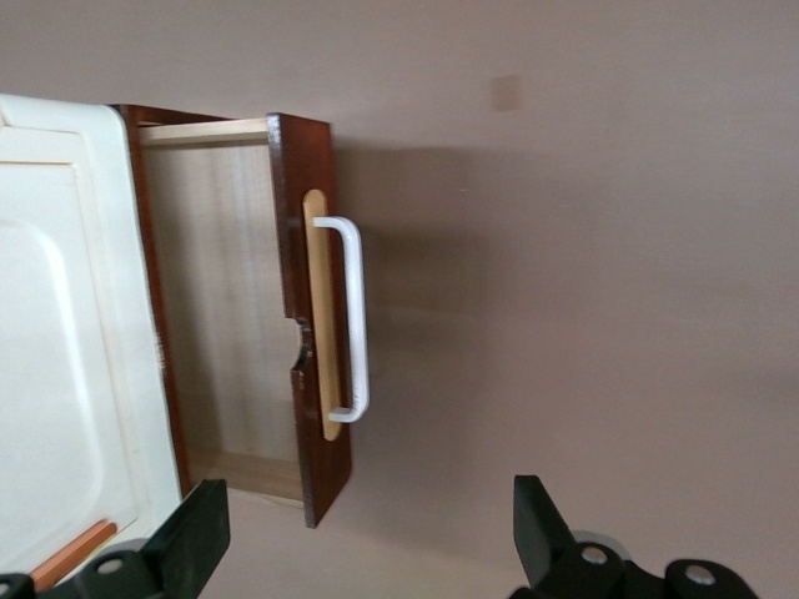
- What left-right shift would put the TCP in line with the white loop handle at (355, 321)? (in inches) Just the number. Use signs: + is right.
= -1.0
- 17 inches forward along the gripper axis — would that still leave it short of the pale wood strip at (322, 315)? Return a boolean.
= False
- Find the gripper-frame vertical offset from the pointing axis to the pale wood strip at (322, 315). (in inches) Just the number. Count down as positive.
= -0.3
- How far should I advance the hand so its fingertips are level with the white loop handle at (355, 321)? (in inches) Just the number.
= 9.4
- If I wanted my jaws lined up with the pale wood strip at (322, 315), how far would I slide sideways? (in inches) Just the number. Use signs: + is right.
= -2.0
